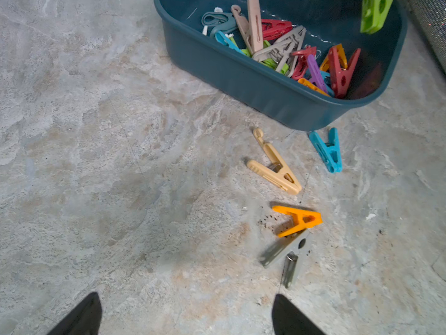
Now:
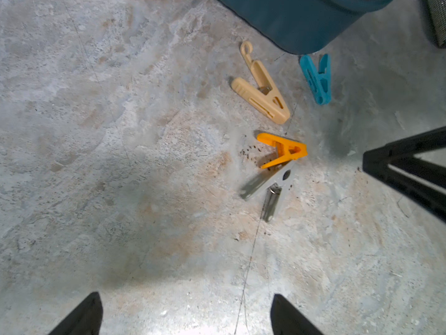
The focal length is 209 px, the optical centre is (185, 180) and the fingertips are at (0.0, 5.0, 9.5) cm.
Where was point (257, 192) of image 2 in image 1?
[275, 259]
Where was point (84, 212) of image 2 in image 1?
[131, 278]
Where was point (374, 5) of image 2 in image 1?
[362, 102]
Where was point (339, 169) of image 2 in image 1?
[359, 233]
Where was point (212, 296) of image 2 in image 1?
out of view
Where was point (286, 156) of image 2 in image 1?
[301, 225]
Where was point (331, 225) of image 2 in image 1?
[355, 290]
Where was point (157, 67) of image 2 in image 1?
[185, 156]
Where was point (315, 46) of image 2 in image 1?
[321, 124]
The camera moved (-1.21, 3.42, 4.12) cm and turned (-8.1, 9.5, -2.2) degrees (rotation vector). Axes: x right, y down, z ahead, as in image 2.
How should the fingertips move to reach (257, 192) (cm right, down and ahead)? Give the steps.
In image 1: (275, 259)
Lens distortion: small, but non-square pixels can throw off triangulation
Estimated depth ≈ 16.9 cm
Right of the camera = (x - centre x) · depth / focal length = (257 - 185) · 16.9 / 209 = 5.8 cm
Down from the camera = (y - centre y) · depth / focal length = (192 - 180) · 16.9 / 209 = 1.0 cm
Offset = (right, down, depth) - fingertips = (5.8, 1.0, 16.9) - (0.0, 5.0, 9.5) = (5.8, -4.0, 7.4) cm
Would closing now pinch that exact spot? no
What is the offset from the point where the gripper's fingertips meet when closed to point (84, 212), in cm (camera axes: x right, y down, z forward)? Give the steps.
In image 1: (131, 278)
Lens distortion: small, but non-square pixels can throw off triangulation
Estimated depth ≈ 15.3 cm
Right of the camera = (x - centre x) · depth / focal length = (84 - 185) · 15.3 / 209 = -7.4 cm
Down from the camera = (y - centre y) · depth / focal length = (212 - 180) · 15.3 / 209 = 2.3 cm
Offset = (right, down, depth) - fingertips = (-7.4, 2.3, 15.3) - (0.0, 5.0, 9.5) = (-7.4, -2.7, 5.8) cm
Would closing now pinch that exact spot? no
